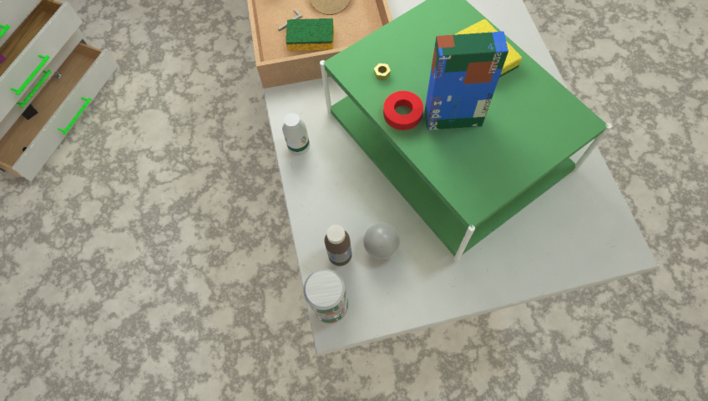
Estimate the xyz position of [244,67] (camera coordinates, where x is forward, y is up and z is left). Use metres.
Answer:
(1.919, 0.508, 0.419)

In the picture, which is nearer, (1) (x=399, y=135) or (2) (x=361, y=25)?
(1) (x=399, y=135)

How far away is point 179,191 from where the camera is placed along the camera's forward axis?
1.71 meters

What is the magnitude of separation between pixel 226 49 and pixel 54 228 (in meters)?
0.89

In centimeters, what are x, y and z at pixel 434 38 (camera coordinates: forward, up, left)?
(93.9, 30.3, -15.0)

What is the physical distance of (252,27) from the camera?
1.08 m

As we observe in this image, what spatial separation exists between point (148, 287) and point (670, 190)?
1.71 metres

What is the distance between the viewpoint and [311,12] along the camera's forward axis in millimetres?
1185

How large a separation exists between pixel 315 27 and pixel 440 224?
533 mm

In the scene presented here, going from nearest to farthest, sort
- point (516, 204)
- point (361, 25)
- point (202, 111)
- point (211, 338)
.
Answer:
point (516, 204)
point (361, 25)
point (211, 338)
point (202, 111)

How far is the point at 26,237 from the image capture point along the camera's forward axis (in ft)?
5.46

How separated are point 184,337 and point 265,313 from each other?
0.820 ft

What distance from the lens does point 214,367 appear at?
147.3cm

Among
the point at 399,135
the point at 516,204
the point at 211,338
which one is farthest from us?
the point at 211,338

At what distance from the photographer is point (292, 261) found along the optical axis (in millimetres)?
1596

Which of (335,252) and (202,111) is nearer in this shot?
(335,252)

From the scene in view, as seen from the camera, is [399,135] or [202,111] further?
[202,111]

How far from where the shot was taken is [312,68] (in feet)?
3.53

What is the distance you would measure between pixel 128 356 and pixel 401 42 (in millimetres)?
1209

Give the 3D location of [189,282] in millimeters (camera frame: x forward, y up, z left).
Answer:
(1580, -258, 518)

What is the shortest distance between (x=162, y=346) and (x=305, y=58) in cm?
98.5

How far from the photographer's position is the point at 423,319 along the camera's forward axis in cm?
88.6

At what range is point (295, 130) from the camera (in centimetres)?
96.0
